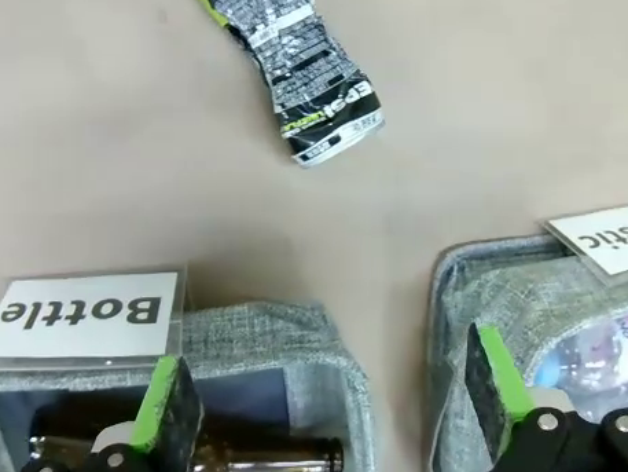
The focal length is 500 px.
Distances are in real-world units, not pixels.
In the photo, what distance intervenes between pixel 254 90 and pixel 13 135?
15.2 cm

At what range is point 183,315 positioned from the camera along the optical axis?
0.865 feet

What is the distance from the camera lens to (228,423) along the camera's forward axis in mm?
311

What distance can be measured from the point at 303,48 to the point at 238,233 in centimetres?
11.5

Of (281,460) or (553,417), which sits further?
(281,460)

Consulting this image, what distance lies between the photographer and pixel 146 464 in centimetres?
9.5

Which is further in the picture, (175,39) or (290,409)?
(290,409)

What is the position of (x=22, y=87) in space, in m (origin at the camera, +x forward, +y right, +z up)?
(0.257, -0.176, 0.089)

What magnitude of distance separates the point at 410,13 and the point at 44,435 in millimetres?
351

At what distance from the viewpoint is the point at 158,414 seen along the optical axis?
11.2 centimetres

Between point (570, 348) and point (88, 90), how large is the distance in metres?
0.360

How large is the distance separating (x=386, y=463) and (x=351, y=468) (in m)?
0.073

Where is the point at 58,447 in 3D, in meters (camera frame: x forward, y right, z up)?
(0.253, -0.152, -0.128)

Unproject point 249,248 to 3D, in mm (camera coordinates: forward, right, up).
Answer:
(299, -39, -8)

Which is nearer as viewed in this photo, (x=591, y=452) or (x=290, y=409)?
(x=591, y=452)

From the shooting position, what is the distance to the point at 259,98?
0.932ft

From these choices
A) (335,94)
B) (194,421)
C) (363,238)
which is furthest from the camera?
(363,238)

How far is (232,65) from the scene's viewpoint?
0.278 m

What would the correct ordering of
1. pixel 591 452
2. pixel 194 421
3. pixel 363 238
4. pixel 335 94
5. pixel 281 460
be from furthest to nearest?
pixel 363 238 > pixel 281 460 > pixel 335 94 > pixel 194 421 > pixel 591 452

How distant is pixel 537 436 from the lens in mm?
88

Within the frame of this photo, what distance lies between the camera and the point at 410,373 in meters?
0.333

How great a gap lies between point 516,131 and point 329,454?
0.791 ft

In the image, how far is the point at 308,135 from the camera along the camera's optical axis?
0.807 ft
